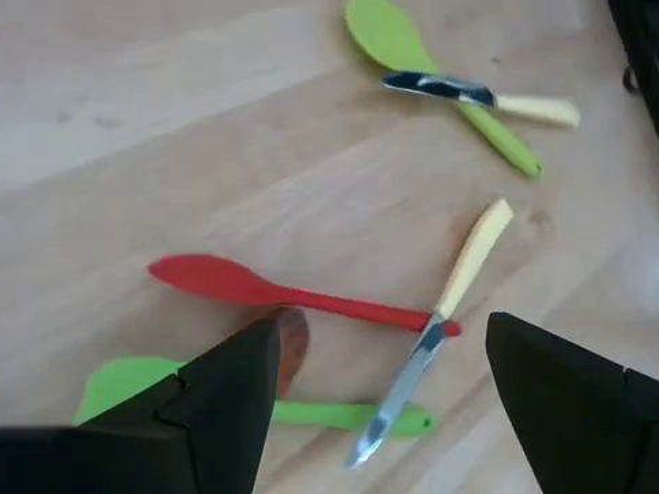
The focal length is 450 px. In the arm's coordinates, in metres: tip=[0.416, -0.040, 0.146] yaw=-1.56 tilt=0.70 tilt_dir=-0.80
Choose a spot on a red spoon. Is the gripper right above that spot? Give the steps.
Red spoon: pixel (267, 290)
Where the gripper would land: (212, 314)
Gap right in the picture ≈ 0.026 m
Gap up in the picture ≈ 0.013 m
Picture right, in the arm's axes = (cos(yaw), sin(yaw)) = (cos(-1.56), sin(-1.56)) = (0.011, -1.000)
Picture up, in the arm's axes = (-sin(yaw), cos(yaw)) = (1.000, 0.011)
Move = gap right × picture right + gap up × picture up = 0.026 × (0.011, -1.000) + 0.013 × (1.000, 0.011) = (0.013, -0.026) m
Goal = tip + move = (0.416, -0.040) + (0.013, -0.026) = (0.429, -0.066) m
Distance to move = √(0.013² + (-0.026)²) = 0.029 m
Lined up (within 0.02 m)? 0.029 ≥ 0.02, so no
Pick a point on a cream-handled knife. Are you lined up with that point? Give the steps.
Cream-handled knife: pixel (446, 309)
Where the gripper would land: (212, 314)
Gap right in the picture ≈ 0.143 m
Gap up in the picture ≈ 0.001 m
Picture right, in the arm's axes = (cos(yaw), sin(yaw)) = (cos(-1.56), sin(-1.56)) = (0.011, -1.000)
Picture up, in the arm's axes = (-sin(yaw), cos(yaw)) = (1.000, 0.011)
Move = gap right × picture right + gap up × picture up = 0.143 × (0.011, -1.000) + 0.001 × (1.000, 0.011) = (0.003, -0.143) m
Goal = tip + move = (0.416, -0.040) + (0.003, -0.143) = (0.419, -0.183) m
Distance to move = √(0.003² + (-0.143)²) = 0.143 m
Lined up (within 0.02 m)? 0.143 ≥ 0.02, so no
